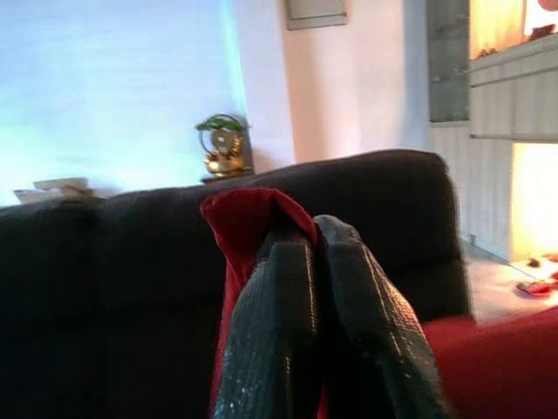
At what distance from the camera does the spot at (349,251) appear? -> ~0.070 m
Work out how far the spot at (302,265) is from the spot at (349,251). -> ~0.011 m
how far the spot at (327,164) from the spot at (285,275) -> ~0.592 m
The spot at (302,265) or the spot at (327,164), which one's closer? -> The spot at (302,265)
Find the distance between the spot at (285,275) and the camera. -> ~0.062 m
